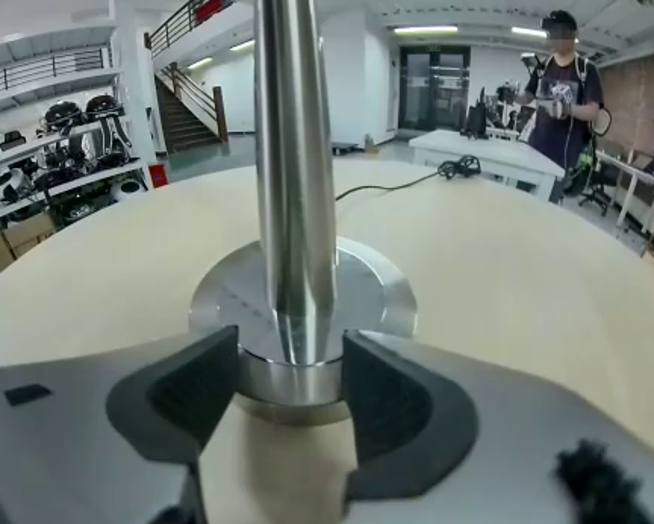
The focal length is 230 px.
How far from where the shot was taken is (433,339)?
15.7cm

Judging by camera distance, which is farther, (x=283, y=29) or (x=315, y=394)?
(x=315, y=394)

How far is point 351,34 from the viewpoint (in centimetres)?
298.3

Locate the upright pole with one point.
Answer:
(297, 102)

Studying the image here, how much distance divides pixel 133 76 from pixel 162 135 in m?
2.512

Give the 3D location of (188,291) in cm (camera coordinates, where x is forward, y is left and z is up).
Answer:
(18.3, 12.2, -3.0)

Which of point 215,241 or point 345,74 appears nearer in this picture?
point 215,241

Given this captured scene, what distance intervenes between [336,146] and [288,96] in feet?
15.415

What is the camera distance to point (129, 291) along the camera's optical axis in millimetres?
172

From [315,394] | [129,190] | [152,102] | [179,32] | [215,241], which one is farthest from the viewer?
[179,32]

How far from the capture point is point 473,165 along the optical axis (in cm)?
43.4

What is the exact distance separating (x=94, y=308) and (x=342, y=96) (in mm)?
4961

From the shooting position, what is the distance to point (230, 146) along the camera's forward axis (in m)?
4.241

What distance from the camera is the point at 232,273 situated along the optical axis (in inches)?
6.23

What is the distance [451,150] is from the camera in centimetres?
78.0

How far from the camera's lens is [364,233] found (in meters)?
0.269

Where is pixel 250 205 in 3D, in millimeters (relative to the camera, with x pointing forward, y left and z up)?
(337, 121, 88)

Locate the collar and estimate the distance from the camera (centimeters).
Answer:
(294,367), 10.6 centimeters

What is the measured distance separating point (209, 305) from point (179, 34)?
7.474m
